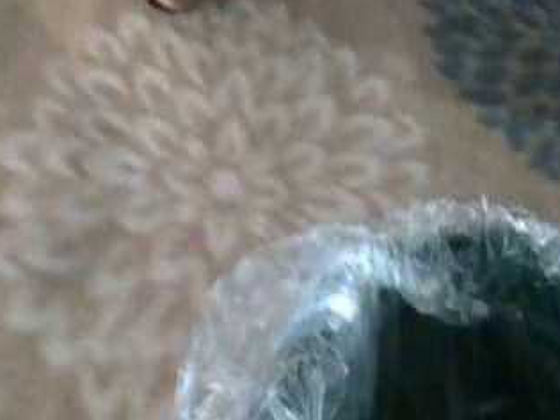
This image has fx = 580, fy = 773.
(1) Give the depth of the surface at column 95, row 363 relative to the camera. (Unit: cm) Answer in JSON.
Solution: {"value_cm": 45}
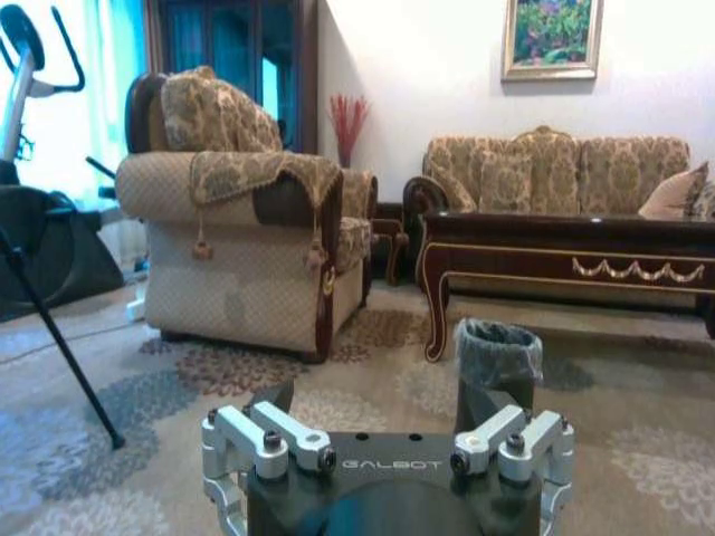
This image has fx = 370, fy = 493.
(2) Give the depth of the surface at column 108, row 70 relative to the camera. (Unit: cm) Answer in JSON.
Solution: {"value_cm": 333}
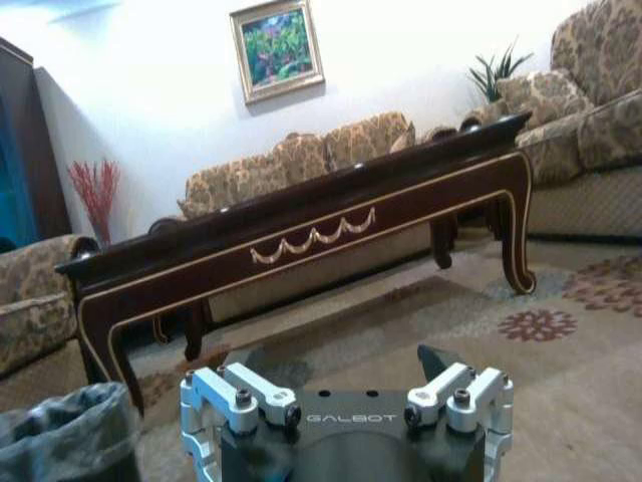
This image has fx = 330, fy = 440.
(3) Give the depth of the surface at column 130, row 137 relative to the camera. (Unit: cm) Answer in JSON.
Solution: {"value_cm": 301}
